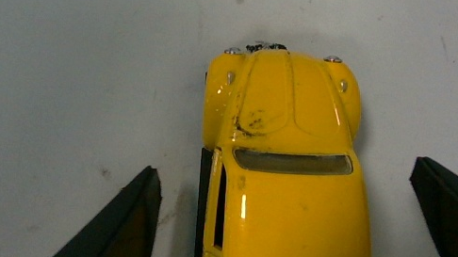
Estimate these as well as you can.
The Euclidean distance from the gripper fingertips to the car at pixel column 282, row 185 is 0.8 centimeters.
